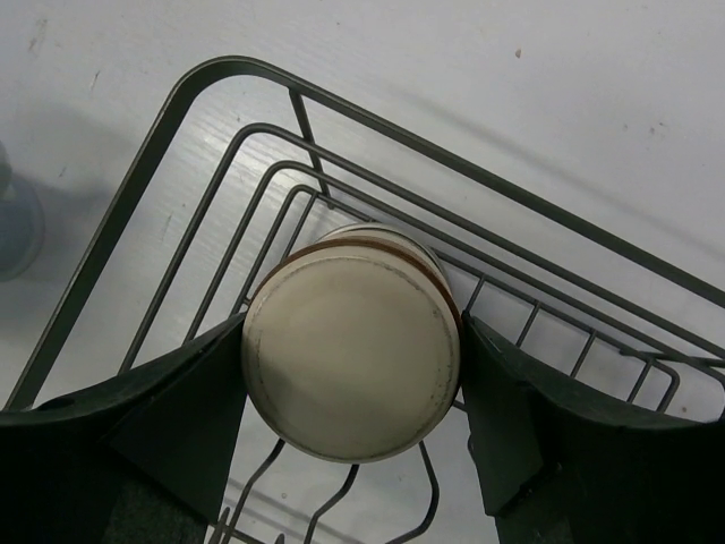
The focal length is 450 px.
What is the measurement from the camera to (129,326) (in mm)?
242

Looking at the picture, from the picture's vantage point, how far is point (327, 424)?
0.416 feet

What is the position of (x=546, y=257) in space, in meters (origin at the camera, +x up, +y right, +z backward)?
(0.006, 0.094, -0.237)

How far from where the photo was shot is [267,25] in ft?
0.770

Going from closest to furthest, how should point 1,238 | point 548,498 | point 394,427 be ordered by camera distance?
point 548,498
point 394,427
point 1,238

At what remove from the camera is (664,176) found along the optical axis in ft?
0.767

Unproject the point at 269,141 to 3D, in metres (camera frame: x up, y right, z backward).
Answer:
(0.069, -0.055, -0.237)

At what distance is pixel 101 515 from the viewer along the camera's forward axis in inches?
2.75

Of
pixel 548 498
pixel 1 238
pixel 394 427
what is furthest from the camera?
pixel 1 238

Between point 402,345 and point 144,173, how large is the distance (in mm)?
88

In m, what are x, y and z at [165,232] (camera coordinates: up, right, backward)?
(0.020, -0.112, -0.240)

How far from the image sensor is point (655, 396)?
0.239 meters

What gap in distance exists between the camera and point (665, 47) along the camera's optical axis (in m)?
0.231

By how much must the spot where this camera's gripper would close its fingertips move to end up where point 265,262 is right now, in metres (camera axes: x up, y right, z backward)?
(0.023, -0.052, -0.090)

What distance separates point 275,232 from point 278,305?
11.8cm

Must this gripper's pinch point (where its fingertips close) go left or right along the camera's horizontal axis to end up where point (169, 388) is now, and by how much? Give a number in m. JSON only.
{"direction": "left", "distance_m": 0.035}

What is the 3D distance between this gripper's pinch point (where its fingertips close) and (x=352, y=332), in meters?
0.025

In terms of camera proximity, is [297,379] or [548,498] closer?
[548,498]

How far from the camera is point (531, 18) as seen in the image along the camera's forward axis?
0.232 m

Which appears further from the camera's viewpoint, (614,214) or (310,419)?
(614,214)

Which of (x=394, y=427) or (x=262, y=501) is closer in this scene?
(x=394, y=427)

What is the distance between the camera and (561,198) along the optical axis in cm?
23.6

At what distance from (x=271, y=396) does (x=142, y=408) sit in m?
0.051

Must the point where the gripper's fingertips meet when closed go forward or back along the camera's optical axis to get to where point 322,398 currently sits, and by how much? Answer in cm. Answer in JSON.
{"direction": "back", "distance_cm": 2.3}

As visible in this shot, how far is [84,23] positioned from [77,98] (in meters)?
0.040

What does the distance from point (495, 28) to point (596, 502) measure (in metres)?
0.236

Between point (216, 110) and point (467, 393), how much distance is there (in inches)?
7.68
